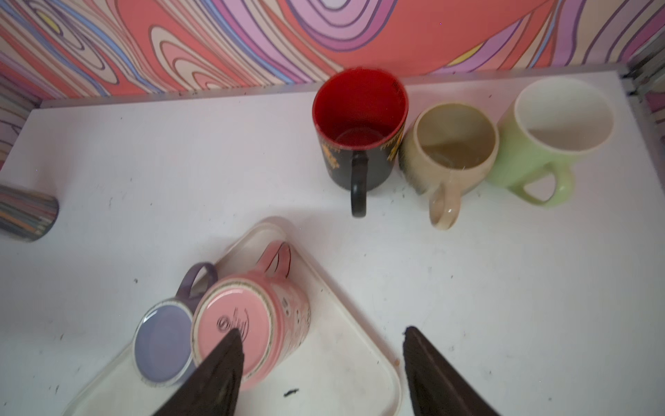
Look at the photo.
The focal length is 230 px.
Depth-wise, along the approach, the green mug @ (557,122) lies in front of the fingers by 192 mm.
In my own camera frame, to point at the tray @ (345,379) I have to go down.
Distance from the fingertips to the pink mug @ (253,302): 122 mm.
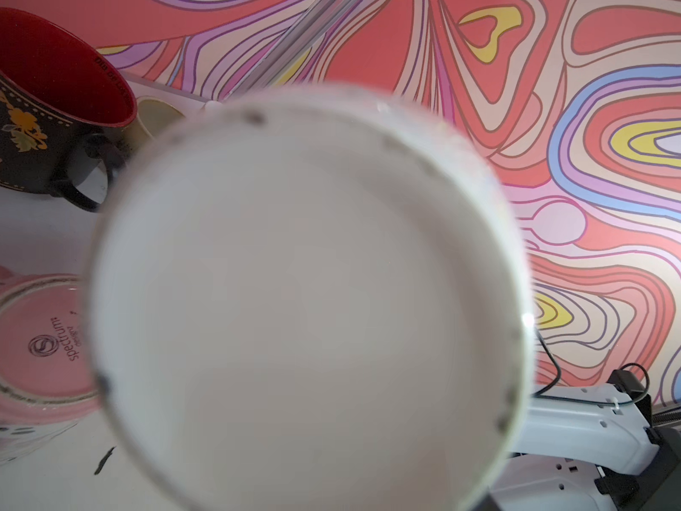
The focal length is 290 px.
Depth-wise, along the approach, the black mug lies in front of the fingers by 205 mm.
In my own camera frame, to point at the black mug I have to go up.
